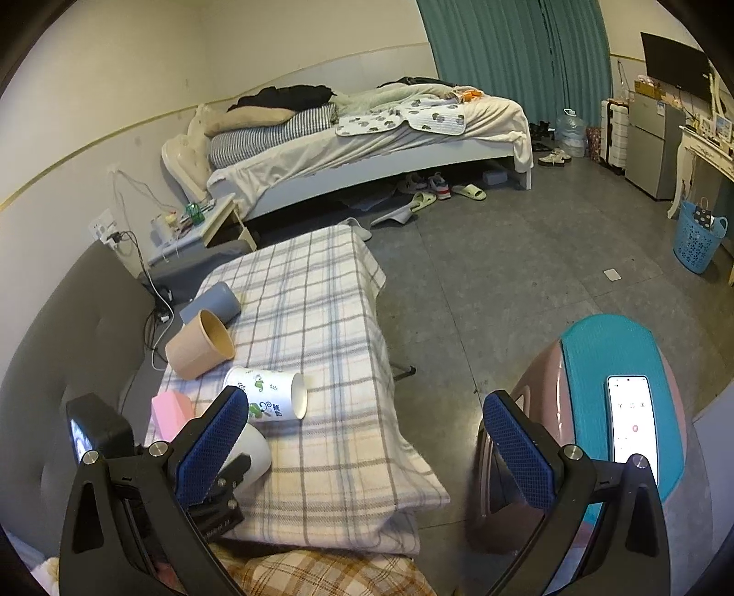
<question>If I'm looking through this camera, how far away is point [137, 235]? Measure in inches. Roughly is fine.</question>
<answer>I'd estimate 41in.</answer>
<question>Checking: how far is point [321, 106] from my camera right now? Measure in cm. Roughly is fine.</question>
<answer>I'd estimate 149cm.</answer>
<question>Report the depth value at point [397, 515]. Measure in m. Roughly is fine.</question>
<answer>Roughly 0.22m.</answer>
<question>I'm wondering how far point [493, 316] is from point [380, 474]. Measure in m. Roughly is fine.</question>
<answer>Straight line: 0.85m.</answer>
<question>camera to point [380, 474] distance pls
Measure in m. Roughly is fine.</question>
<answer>Depth: 0.24m.</answer>
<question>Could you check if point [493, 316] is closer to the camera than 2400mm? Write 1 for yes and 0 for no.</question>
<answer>1</answer>
